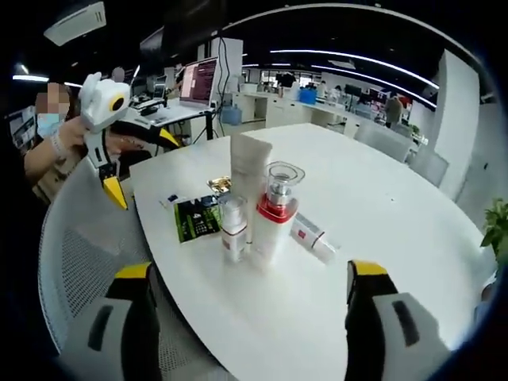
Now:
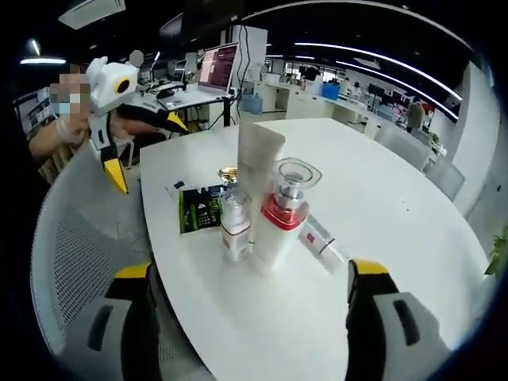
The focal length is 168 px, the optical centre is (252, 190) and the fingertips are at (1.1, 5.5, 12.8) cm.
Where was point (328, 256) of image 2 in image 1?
[320, 248]
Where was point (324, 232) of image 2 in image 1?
[313, 227]
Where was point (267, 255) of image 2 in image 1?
[265, 251]
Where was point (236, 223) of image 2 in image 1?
[235, 224]
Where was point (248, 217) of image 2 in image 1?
[245, 217]
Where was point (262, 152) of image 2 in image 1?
[252, 158]
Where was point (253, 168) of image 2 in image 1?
[246, 174]
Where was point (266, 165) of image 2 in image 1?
[257, 170]
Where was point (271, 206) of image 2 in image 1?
[264, 204]
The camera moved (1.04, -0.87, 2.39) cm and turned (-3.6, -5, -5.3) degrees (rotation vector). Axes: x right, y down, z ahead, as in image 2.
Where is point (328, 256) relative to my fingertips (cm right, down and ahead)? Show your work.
Same point in image 1: (320, 248)
Lens distortion: too large to triangulate
Estimated depth: about 23.3 cm
Right of the camera: about 12.2 cm
Down from the camera: about 10.5 cm
From the fingertips = (right, down, depth) - fingertips = (12.2, 10.5, 23.3) - (1.1, 5.5, 12.8) = (11.1, 5.0, 10.5) cm
Is that point where the fingertips would close? no
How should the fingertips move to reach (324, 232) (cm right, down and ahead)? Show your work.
Same point in image 1: (313, 227)
Lens distortion: small
Corrected for the turn = (313, 227) rotated by (3.6, 5, 5.3) degrees = (326, 223)
Shift in y = 223 - 232 = -9 px, too small to triangulate
Estimated depth: about 25.0 cm
Right of the camera: about 11.7 cm
Down from the camera: about 6.8 cm
From the fingertips = (right, down, depth) - fingertips = (11.7, 6.8, 25.0) - (1.1, 5.5, 12.8) = (10.6, 1.3, 12.2) cm
Is that point where the fingertips would close? no
